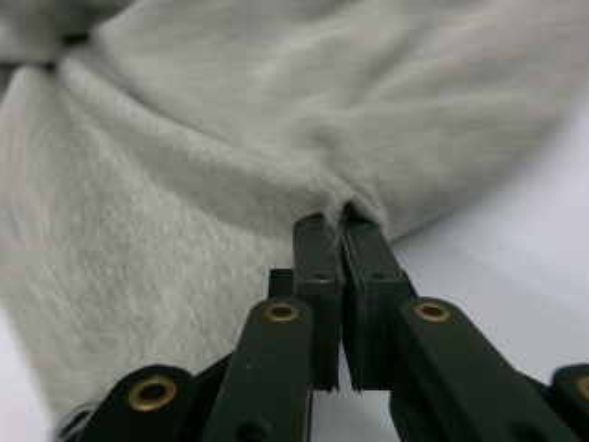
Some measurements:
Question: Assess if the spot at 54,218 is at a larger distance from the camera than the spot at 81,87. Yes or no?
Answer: no

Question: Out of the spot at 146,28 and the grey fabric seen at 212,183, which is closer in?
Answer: the grey fabric seen at 212,183

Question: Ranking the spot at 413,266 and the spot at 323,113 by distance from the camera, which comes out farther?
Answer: the spot at 323,113

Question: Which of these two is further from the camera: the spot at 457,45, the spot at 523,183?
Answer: the spot at 457,45

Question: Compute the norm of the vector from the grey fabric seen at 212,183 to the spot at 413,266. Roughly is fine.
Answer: 3 inches

